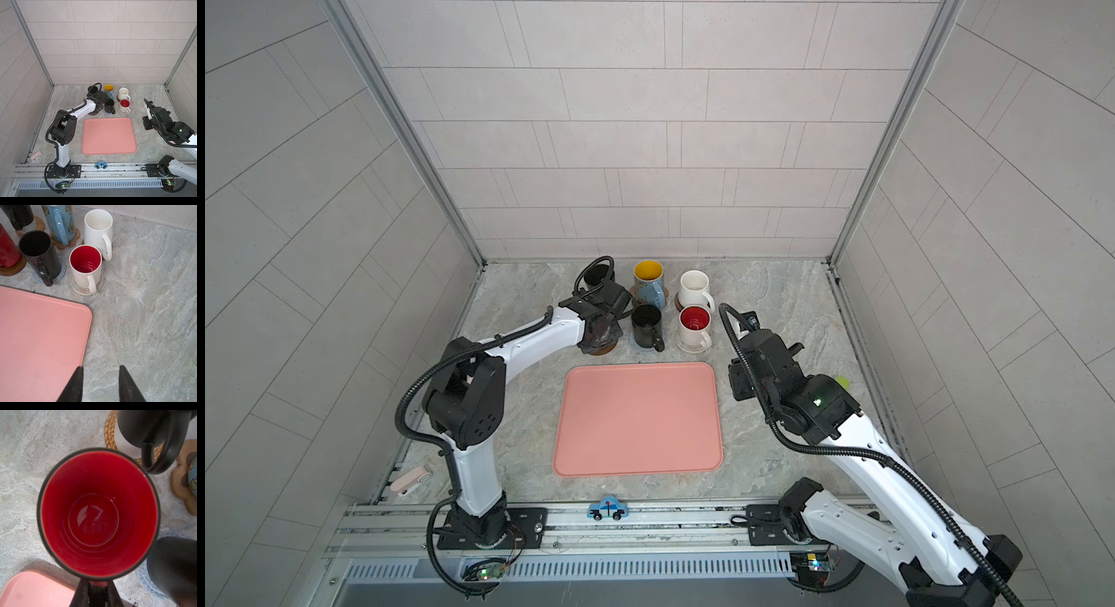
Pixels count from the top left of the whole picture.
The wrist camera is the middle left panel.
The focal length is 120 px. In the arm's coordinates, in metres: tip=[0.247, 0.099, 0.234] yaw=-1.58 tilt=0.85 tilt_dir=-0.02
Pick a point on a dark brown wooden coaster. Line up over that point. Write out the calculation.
Dark brown wooden coaster: pixel (10, 268)
Where the gripper would land: (95, 361)
Error right in the picture ≈ -0.268 m
Error up in the picture ≈ 0.255 m
Picture right, in the arm's axes = (cos(yaw), sin(yaw)) = (cos(-1.58), sin(-1.58)) = (-0.009, -1.000)
Picture up, in the arm's axes = (-sin(yaw), cos(yaw)) = (1.000, -0.009)
Move = error right * picture right + error up * picture up = -0.268 * (-0.009, -1.000) + 0.255 * (1.000, -0.009) = (0.257, 0.266) m
New position = tip + move = (0.247, 0.099) + (0.257, 0.266) = (0.504, 0.365) m
Distance to move = sqrt(0.257^2 + 0.266^2) = 0.370 m
Lined up to begin with (within 0.02 m)? 0.370 >= 0.02, so no
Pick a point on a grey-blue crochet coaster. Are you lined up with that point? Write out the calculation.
Grey-blue crochet coaster: pixel (62, 270)
Where the gripper would land: (95, 361)
Error right in the picture ≈ -0.111 m
Error up in the picture ≈ 0.256 m
Picture right, in the arm's axes = (cos(yaw), sin(yaw)) = (cos(-1.58), sin(-1.58)) = (-0.009, -1.000)
Picture up, in the arm's axes = (-sin(yaw), cos(yaw)) = (1.000, -0.009)
Move = error right * picture right + error up * picture up = -0.111 * (-0.009, -1.000) + 0.256 * (1.000, -0.009) = (0.257, 0.109) m
New position = tip + move = (0.247, 0.099) + (0.257, 0.109) = (0.504, 0.208) m
Distance to move = sqrt(0.257^2 + 0.109^2) = 0.279 m
Lined up (within 0.02 m)? 0.279 >= 0.02, so no
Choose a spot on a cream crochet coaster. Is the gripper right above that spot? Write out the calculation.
Cream crochet coaster: pixel (78, 288)
Where the gripper would land: (95, 361)
Error right in the picture ≈ -0.055 m
Error up in the picture ≈ 0.196 m
Picture right, in the arm's axes = (cos(yaw), sin(yaw)) = (cos(-1.58), sin(-1.58)) = (-0.009, -1.000)
Picture up, in the arm's axes = (-sin(yaw), cos(yaw)) = (1.000, -0.009)
Move = error right * picture right + error up * picture up = -0.055 * (-0.009, -1.000) + 0.196 * (1.000, -0.009) = (0.196, 0.053) m
New position = tip + move = (0.247, 0.099) + (0.196, 0.053) = (0.443, 0.152) m
Distance to move = sqrt(0.196^2 + 0.053^2) = 0.203 m
Lined up (within 0.02 m)? 0.203 >= 0.02, so no
